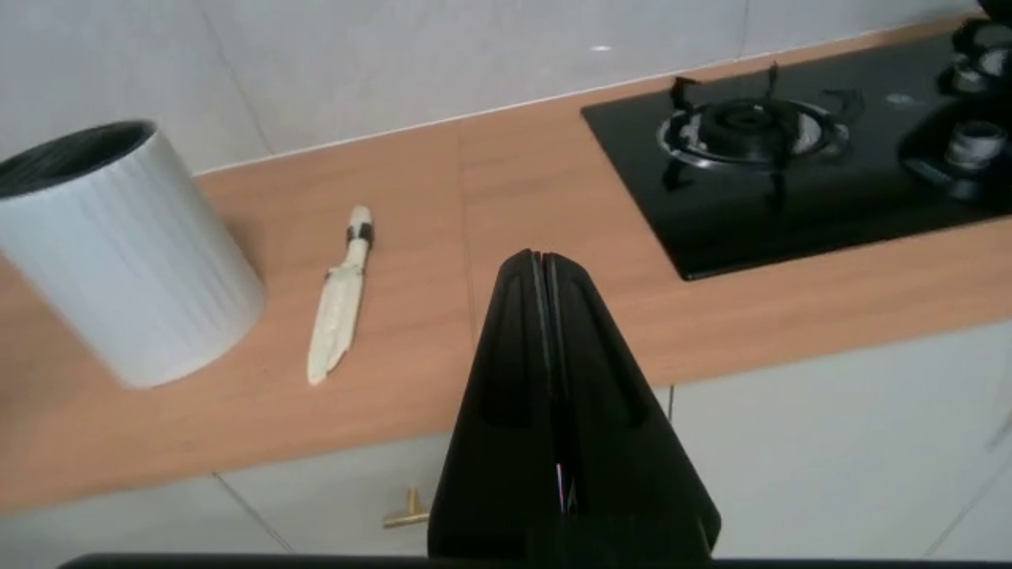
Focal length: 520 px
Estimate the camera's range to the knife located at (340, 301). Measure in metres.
The camera is 0.478 metres from the knife located at (340, 301).
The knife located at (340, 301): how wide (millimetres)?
About 39 millimetres, judging by the image.
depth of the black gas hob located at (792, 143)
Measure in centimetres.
The black gas hob located at (792, 143) sits about 55.1 centimetres away.
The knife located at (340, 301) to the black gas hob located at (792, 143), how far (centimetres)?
roughly 49.4 centimetres
